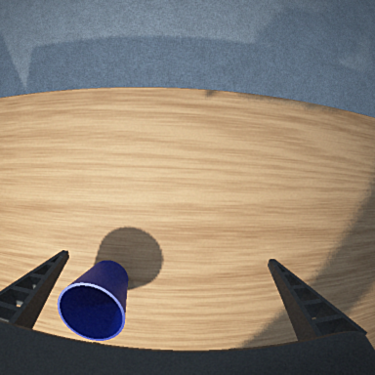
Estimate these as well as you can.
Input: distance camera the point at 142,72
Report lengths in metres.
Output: 1.056 metres.
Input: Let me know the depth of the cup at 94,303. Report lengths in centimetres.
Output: 30.6 centimetres.
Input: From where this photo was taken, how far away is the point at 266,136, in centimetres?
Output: 34.1 centimetres.
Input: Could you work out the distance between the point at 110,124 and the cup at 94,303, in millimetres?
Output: 256 millimetres.
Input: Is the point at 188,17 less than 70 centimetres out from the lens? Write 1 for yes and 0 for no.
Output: 0
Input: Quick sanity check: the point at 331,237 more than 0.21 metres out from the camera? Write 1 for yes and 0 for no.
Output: 1
